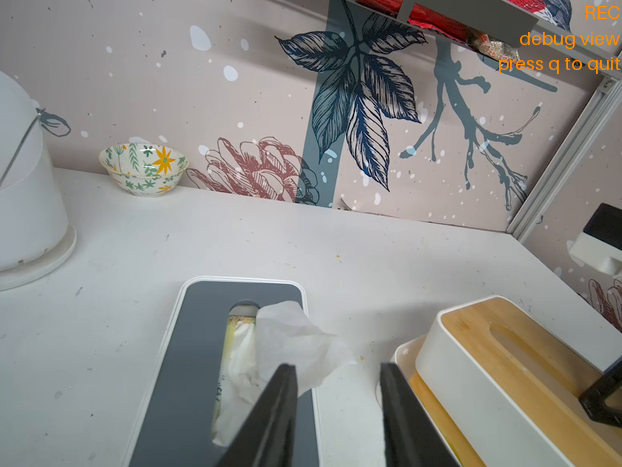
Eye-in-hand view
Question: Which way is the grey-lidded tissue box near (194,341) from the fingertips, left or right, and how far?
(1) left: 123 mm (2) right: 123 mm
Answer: (1) left: 123 mm

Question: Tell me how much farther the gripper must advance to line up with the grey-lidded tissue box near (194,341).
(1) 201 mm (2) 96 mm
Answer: (2) 96 mm

